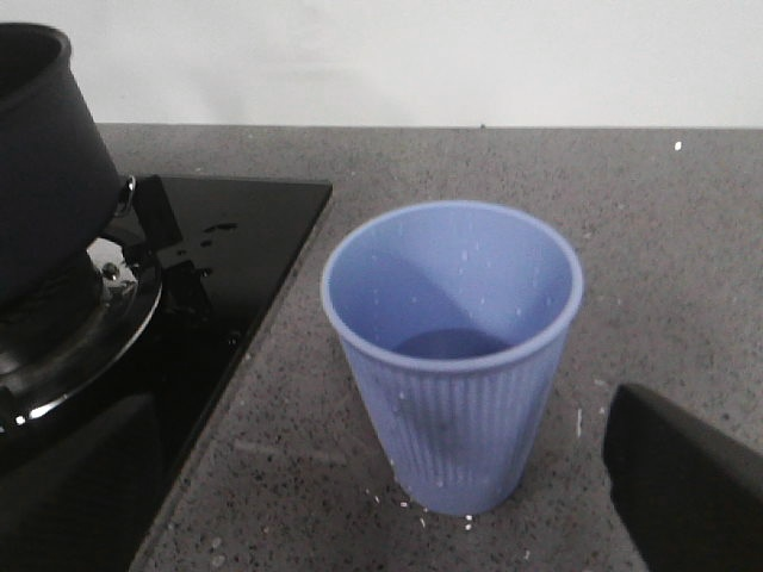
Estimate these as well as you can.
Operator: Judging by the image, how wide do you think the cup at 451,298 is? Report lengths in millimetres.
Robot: 75 mm
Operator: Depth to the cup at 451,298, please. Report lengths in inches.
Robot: 9.4 in
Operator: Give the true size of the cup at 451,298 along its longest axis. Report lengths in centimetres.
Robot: 10.6 cm
